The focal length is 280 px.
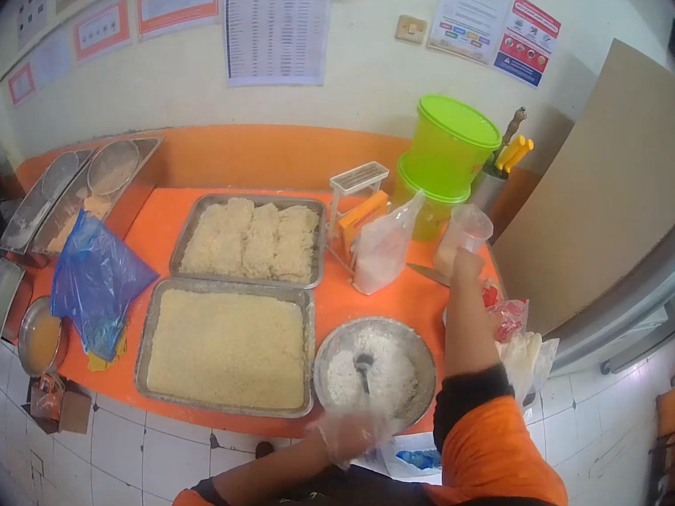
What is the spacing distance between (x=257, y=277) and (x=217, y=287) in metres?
0.10

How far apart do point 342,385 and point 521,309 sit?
1.400 ft

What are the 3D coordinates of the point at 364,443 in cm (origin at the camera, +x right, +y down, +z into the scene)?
(3.6, 25.8, 30.4)

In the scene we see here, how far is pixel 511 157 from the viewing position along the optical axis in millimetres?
589

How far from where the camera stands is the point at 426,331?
2.015 ft

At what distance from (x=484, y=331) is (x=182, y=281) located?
61.5cm

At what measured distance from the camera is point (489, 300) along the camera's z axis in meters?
0.54

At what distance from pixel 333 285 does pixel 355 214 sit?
0.666 ft

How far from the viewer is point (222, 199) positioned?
0.73 meters

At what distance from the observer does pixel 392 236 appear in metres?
0.51

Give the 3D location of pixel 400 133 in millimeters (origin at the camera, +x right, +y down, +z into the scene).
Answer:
(207, -392, 820)

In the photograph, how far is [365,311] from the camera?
62.9 centimetres

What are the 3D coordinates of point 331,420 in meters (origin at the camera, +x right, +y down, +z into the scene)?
(-0.009, 0.236, 0.334)

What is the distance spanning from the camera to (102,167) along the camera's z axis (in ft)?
2.23

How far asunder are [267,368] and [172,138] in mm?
836

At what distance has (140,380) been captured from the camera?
16.09 inches

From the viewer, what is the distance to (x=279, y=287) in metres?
0.58
